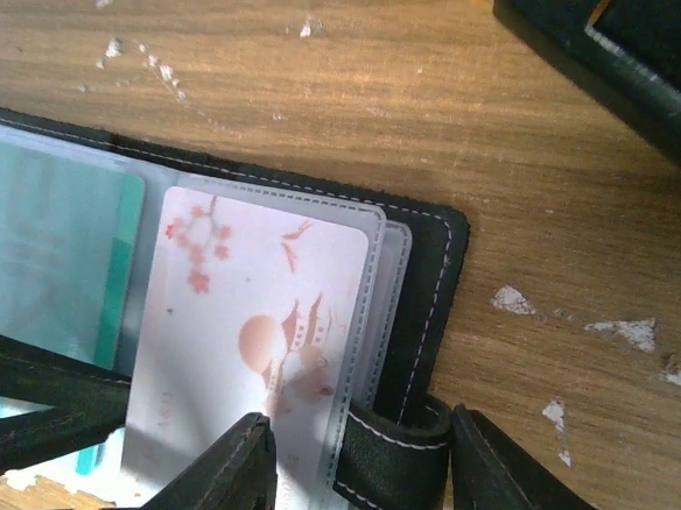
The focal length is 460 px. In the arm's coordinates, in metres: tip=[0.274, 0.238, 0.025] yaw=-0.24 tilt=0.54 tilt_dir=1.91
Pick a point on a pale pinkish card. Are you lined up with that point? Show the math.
Pale pinkish card: pixel (254, 284)
Spot straight below the gripper: (363, 437)
Gap right in the image ≈ -0.023 m
Gap up in the image ≈ 0.032 m
Image right, in the arm's axes = (cos(yaw), sin(yaw)) = (cos(-0.24), sin(-0.24)) = (0.971, -0.238)
Image up, in the arm's axes = (-sin(yaw), cos(yaw)) = (0.238, 0.971)
Move = gap right × image right + gap up × image up = -0.023 × (0.971, -0.238) + 0.032 × (0.238, 0.971) = (-0.015, 0.037) m
Target = tip + move = (0.274, 0.238) + (-0.015, 0.037) = (0.259, 0.275) m
Distance to move = √((-0.015)² + 0.037²) = 0.040 m
Lined up (within 0.02 m)? 0.040 ≥ 0.02, so no
